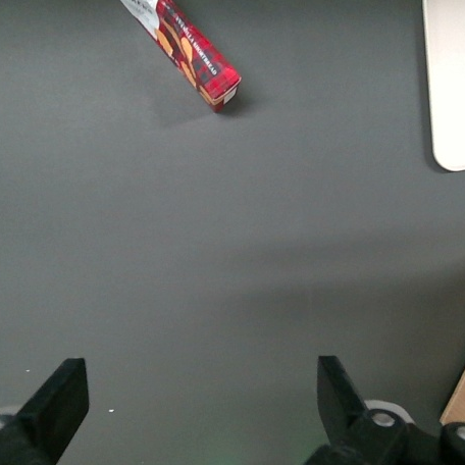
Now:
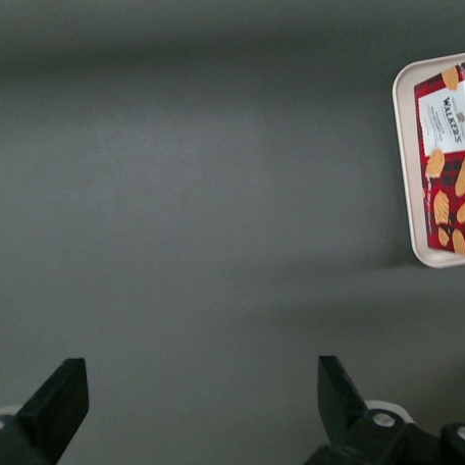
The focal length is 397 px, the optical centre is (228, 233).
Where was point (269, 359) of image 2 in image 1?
[301, 260]
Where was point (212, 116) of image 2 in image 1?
[253, 24]
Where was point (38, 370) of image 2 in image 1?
[82, 277]
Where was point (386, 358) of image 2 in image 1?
[407, 258]
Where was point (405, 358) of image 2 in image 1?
[423, 257]
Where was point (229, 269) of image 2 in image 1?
[266, 175]
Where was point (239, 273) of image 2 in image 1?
[275, 179]
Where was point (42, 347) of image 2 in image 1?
[85, 254]
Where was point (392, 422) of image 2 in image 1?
on the gripper
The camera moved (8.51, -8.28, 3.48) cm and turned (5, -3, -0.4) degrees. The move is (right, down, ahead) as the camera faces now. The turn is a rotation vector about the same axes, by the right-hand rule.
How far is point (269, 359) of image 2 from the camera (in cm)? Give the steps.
Same point in image 1: (301, 260)
Lens distortion: small
Corrected for the turn = (301, 260) rotated by (-5, 3, 0.4) degrees = (323, 296)
Shift in y = 296 - 359 = -63 px
Pixels from centre = 296 - 233 = 63 px
Depth = (focal length * move down - pixels from centre * move ahead) / shift = (397 * (-8.28) - 63 * 3.48) / (-63) = (-3287.16 - 219.24) / (-63) = -3506.4 / (-63) = 55.7 cm
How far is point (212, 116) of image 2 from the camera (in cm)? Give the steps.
Same point in image 1: (253, 24)
Lens distortion: small
Corrected for the turn = (253, 24) rotated by (-5, 3, 0.4) degrees = (274, 66)
Shift in x = 274 - 212 = 62 px
Pixels from centre = 274 - 228 = 46 px
Depth = (focal length * move right - pixels from centre * move ahead) / shift = (397 * 8.51 - 46 * 3.48) / 62 = (3378.47 - 160.08) / 62 = 3218.39 / 62 = 51.9 cm
